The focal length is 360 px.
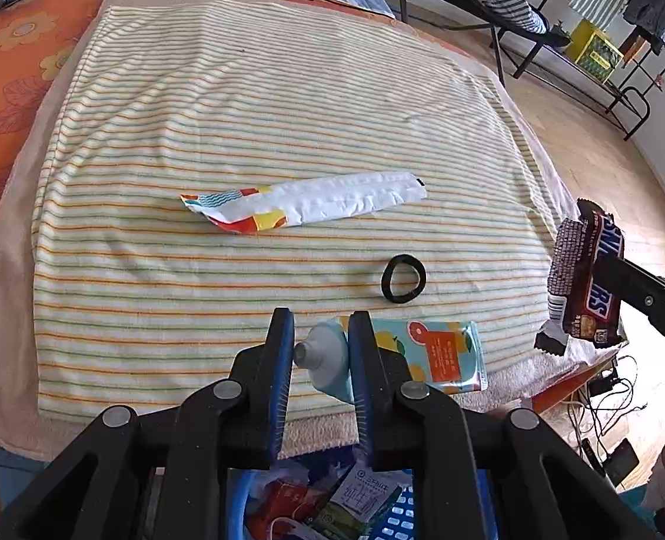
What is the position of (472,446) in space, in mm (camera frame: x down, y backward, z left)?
(38, -67, -30)

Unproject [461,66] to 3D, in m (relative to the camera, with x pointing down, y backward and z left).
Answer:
(-0.342, -0.523, -0.227)

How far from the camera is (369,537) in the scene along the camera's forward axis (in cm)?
36.0

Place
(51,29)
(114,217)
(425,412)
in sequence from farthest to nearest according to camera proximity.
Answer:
(51,29) > (114,217) > (425,412)

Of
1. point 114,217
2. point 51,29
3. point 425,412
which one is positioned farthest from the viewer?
point 51,29

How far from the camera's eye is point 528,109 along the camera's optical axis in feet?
4.49

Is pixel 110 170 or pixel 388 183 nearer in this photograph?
pixel 110 170

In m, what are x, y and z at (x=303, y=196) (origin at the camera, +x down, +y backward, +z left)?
(-0.053, -0.255, 0.021)

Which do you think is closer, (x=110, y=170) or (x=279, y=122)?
(x=110, y=170)

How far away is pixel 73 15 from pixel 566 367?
70.9 cm

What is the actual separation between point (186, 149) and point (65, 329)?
16.0 centimetres

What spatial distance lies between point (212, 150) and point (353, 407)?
21.2 centimetres

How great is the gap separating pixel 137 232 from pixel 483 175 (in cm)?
35.3

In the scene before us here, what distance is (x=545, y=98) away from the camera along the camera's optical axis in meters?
1.57

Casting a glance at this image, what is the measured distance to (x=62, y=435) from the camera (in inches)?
5.87

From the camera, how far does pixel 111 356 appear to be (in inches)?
6.93

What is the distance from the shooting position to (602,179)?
4.529 ft

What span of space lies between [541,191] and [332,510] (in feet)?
1.62

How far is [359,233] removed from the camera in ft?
0.90

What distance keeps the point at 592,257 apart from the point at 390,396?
15.0cm

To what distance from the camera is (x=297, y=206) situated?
249 mm

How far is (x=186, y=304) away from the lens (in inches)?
8.16

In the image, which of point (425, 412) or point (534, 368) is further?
point (534, 368)
